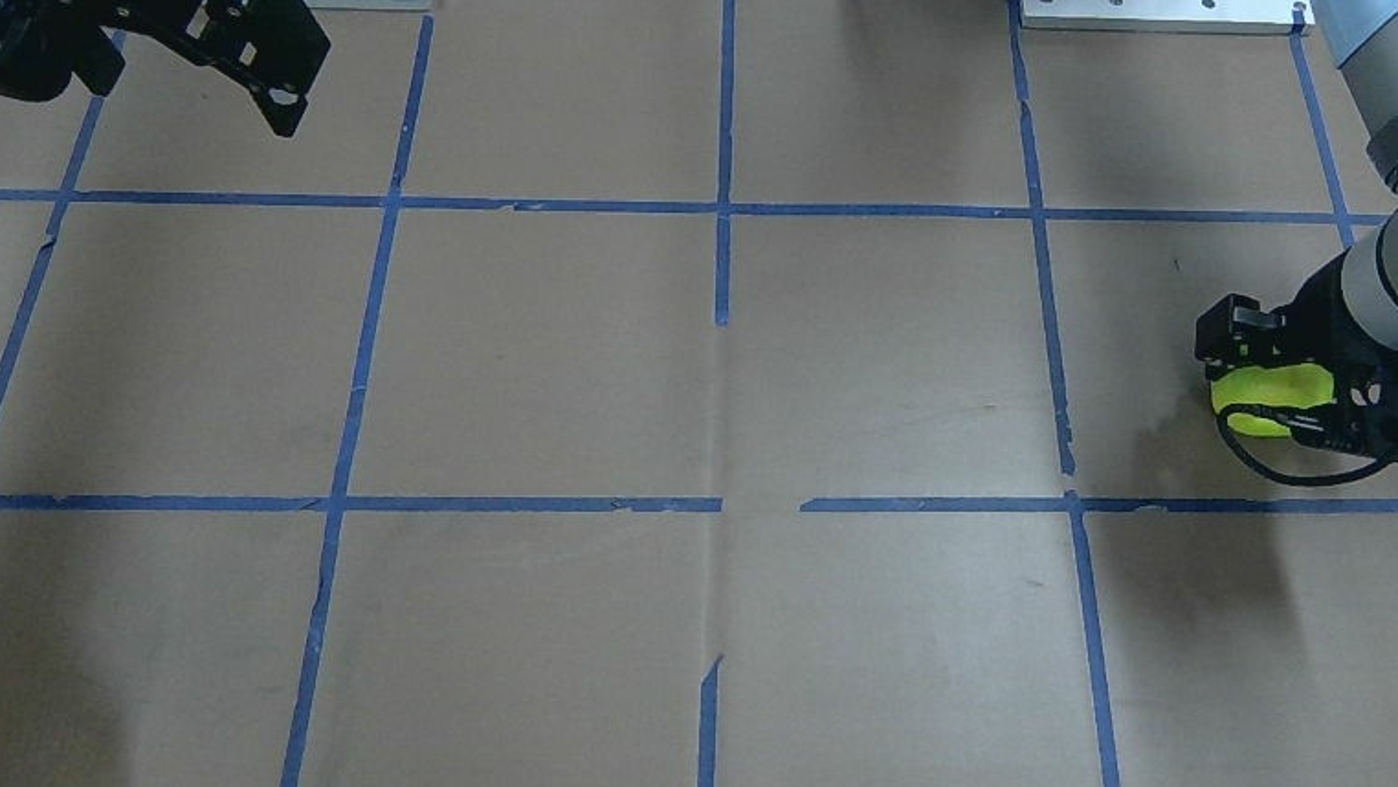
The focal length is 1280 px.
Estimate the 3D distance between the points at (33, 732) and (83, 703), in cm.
3.0
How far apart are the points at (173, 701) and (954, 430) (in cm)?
51.9
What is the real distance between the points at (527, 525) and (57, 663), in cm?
28.8
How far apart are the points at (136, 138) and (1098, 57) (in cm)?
76.4
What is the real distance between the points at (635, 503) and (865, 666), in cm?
18.5
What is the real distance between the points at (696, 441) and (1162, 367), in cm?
33.6
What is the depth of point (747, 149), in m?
0.996
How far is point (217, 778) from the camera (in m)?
0.750
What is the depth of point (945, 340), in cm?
92.0
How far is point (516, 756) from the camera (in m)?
0.766
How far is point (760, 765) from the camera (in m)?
0.769
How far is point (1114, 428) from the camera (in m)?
0.894
